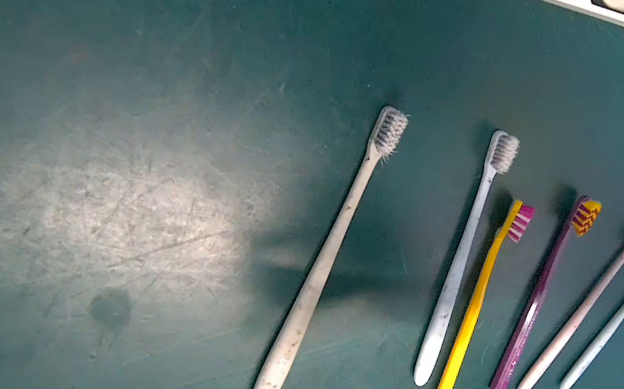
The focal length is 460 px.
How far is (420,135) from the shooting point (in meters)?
0.243

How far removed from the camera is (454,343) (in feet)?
1.098

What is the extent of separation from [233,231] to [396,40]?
0.115 meters

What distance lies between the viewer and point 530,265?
0.327m

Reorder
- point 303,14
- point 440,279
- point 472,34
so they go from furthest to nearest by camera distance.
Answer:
point 440,279 → point 472,34 → point 303,14

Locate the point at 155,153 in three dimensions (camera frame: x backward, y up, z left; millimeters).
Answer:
(-207, 16, 61)

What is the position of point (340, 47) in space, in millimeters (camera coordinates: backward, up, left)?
(-209, 61, -14)

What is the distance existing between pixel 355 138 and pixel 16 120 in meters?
0.130

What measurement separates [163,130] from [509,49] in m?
0.175

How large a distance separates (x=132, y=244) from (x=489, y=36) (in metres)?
0.194

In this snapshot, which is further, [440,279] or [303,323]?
[440,279]

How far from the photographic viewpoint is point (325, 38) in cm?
20.5

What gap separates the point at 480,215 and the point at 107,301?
202 millimetres

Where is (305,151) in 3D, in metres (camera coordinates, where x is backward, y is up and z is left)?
(-0.227, 0.019, 0.001)

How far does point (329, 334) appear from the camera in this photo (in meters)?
0.288

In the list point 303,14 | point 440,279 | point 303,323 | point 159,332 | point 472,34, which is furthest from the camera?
point 440,279

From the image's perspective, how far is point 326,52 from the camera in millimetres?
208

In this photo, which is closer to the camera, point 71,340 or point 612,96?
point 71,340

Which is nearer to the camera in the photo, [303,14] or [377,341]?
[303,14]

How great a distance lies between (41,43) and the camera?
18.0 cm

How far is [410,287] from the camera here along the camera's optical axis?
293 mm

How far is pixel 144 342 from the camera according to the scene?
0.247 metres

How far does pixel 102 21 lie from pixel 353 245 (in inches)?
5.94
